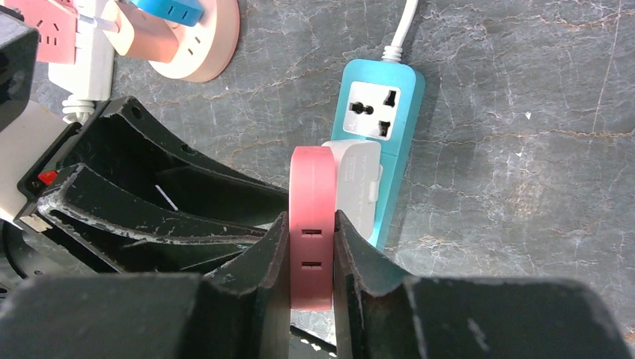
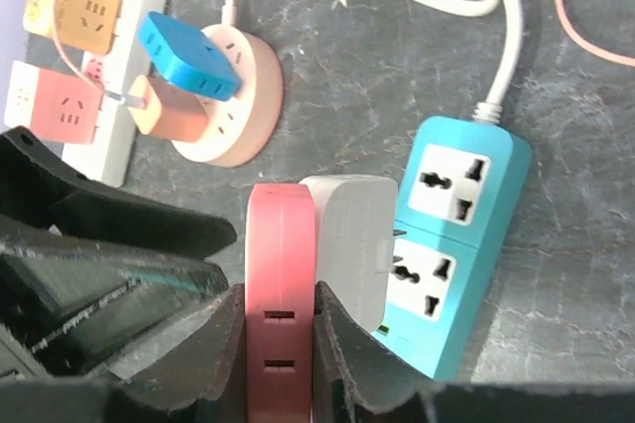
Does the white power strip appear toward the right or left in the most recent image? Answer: left
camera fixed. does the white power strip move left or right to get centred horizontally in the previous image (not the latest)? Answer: right
